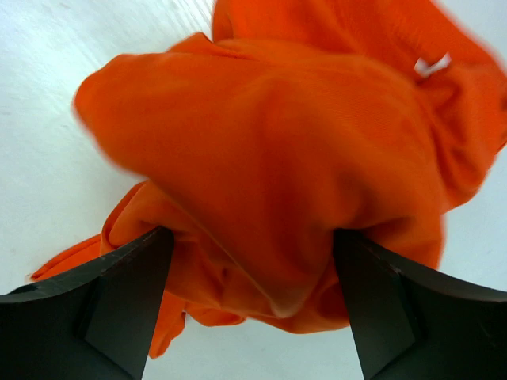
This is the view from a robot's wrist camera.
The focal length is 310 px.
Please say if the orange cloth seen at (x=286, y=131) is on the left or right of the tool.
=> right
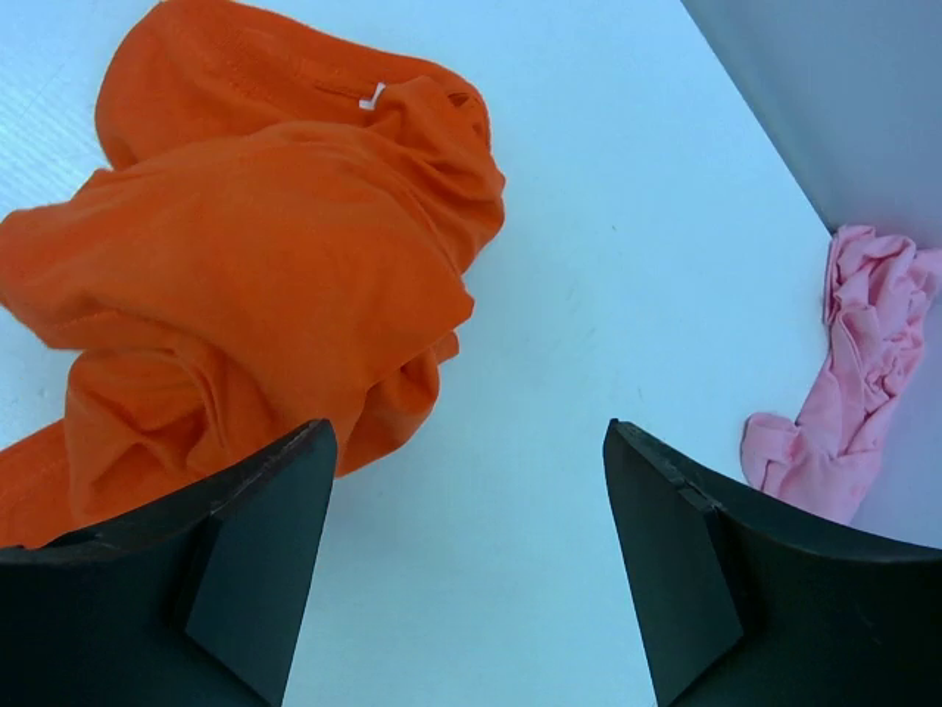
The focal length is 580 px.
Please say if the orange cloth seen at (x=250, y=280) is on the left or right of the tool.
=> left
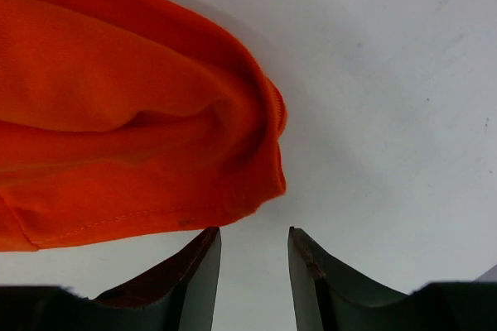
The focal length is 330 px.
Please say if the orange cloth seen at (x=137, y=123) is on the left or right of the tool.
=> left
